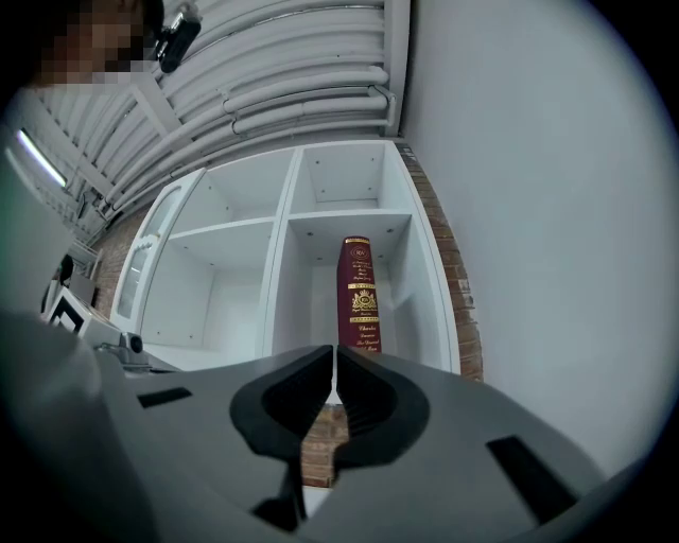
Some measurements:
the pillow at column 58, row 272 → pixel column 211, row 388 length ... no pillow visible
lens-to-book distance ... 224 millimeters
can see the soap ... no
